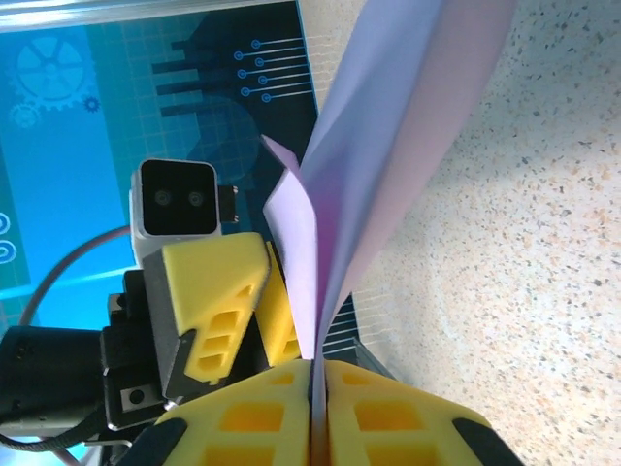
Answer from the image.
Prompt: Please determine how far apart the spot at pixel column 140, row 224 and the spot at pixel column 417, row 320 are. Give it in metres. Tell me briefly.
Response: About 0.324 m.

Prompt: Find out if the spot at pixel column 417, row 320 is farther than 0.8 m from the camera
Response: No.

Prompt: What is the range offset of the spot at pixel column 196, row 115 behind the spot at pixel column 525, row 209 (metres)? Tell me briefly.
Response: Approximately 0.525 m.

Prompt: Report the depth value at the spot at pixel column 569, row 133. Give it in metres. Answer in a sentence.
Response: I'd say 0.181 m.

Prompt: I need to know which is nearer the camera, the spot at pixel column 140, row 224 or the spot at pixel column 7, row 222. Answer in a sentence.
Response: It looks like the spot at pixel column 140, row 224 is nearer.

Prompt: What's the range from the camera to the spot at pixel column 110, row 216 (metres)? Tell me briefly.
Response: About 0.725 m from the camera.

